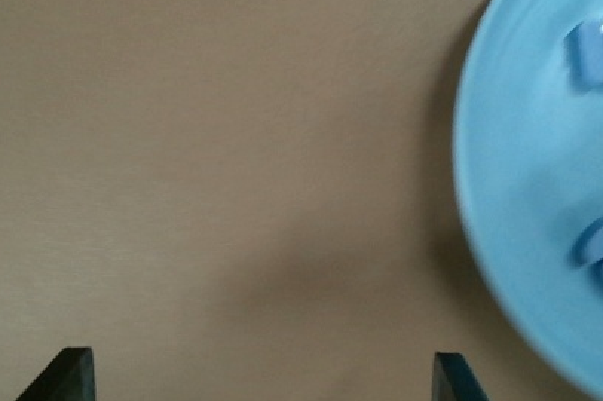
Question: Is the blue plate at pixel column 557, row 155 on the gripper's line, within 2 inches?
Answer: No

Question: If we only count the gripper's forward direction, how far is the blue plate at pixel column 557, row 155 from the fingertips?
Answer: About 6 centimetres

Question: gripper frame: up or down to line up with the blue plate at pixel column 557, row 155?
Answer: Up

